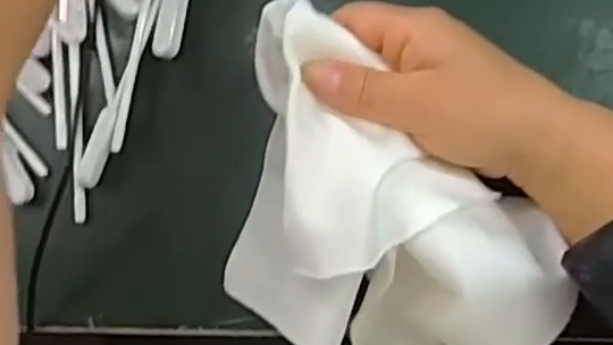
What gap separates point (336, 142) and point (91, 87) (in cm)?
17.1

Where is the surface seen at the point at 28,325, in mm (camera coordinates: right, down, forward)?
(-154, 85, 420)

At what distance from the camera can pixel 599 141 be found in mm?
321

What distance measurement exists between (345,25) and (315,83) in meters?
0.030

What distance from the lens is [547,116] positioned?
1.065ft

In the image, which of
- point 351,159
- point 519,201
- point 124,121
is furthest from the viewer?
point 124,121

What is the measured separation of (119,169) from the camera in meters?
0.427

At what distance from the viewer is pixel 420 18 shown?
1.110ft

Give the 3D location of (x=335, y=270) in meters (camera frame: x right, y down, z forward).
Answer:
(0.012, 0.042, 0.323)

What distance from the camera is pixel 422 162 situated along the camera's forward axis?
34.2cm

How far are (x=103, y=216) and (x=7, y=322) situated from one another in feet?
0.476

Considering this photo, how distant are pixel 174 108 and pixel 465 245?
0.604 ft

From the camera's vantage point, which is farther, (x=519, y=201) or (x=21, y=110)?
(x=21, y=110)

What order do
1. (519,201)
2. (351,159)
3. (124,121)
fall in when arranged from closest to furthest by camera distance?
1. (351,159)
2. (519,201)
3. (124,121)

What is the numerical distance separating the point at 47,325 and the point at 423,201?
0.227m

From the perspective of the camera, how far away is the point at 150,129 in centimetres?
42.4

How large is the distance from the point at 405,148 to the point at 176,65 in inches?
6.03

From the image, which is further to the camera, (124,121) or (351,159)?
(124,121)

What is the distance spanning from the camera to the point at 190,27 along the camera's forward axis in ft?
1.370

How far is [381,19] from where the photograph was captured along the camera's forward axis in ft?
1.122

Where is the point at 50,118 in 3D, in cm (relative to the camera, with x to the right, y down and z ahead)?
(-14.5, -3.1, 43.1)

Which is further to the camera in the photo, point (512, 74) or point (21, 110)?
point (21, 110)

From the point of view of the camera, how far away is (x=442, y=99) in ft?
1.080
